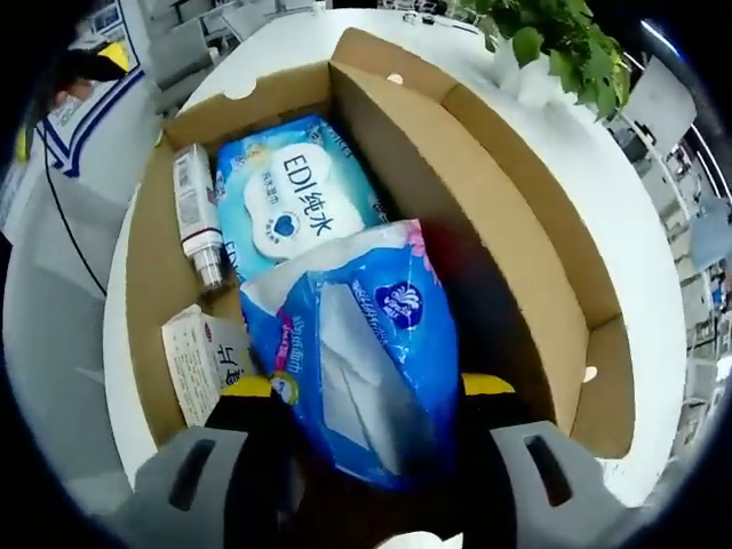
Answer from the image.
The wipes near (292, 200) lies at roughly 16 cm from the camera.
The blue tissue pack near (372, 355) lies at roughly 8 cm from the camera.
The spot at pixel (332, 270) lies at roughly 9 cm from the camera.
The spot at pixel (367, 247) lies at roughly 10 cm from the camera.
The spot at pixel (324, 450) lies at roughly 7 cm from the camera.
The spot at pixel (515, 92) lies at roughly 30 cm from the camera.
